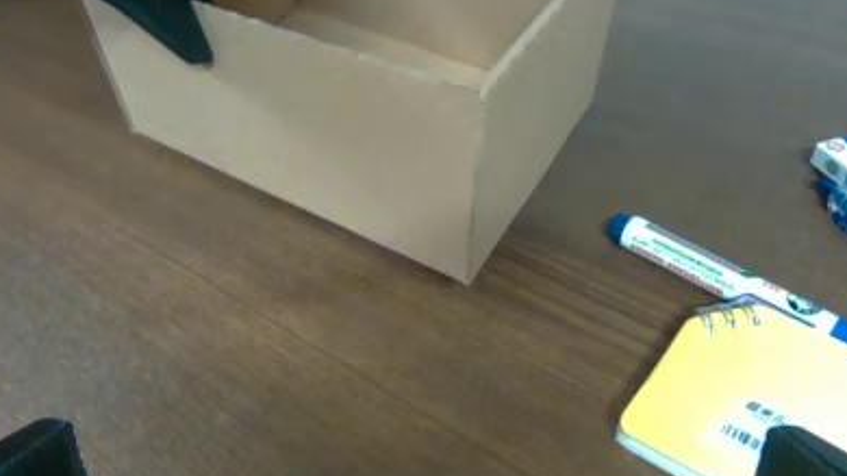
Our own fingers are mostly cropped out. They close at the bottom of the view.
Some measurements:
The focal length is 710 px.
Moving straight along its axis, the tool tip reaches the level of the notepad after 137 millimetres.
Measured left/right from the fingertips, the notepad sits 122 millimetres to the right.
